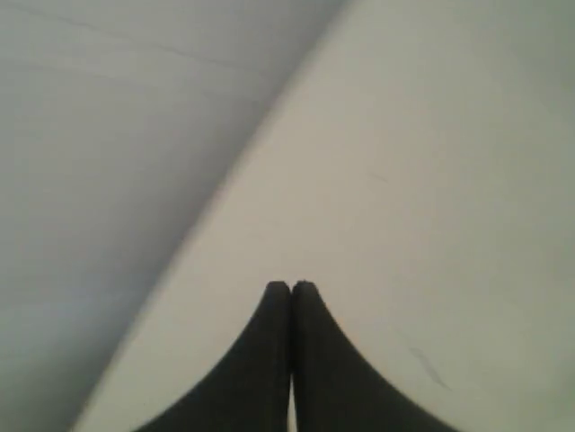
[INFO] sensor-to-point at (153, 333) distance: 52cm
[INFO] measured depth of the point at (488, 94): 25cm
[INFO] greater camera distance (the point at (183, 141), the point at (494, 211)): The point at (183, 141)
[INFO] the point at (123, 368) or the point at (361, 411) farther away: The point at (123, 368)
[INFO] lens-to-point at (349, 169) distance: 31cm
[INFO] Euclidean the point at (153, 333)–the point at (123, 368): 10cm
